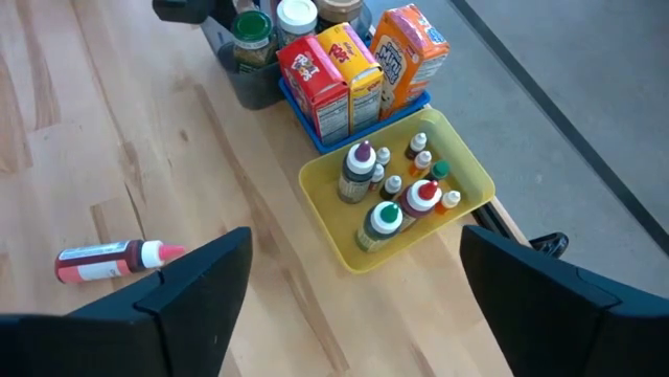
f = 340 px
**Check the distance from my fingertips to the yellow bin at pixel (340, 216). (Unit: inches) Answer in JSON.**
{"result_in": 11.9}

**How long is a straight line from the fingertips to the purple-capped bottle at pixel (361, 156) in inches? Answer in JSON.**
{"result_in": 8.7}

